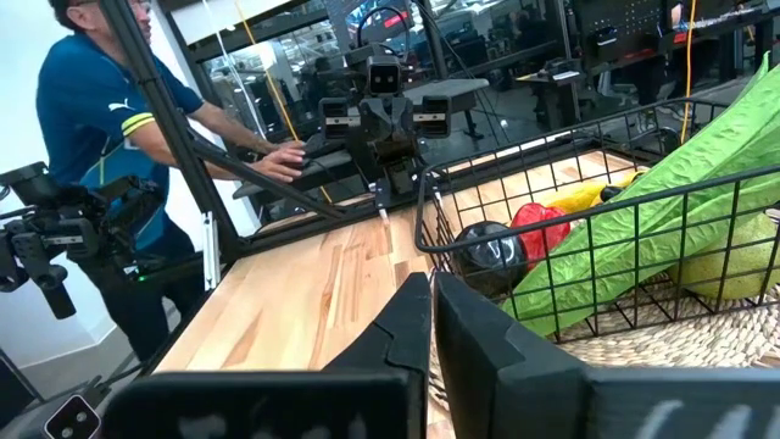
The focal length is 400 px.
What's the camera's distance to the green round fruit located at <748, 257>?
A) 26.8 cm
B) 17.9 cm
A
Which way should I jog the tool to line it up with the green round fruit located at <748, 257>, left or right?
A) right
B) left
A
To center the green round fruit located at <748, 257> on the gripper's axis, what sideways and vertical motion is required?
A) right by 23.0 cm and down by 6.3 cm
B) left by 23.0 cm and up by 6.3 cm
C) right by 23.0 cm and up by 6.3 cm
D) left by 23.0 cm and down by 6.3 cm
A
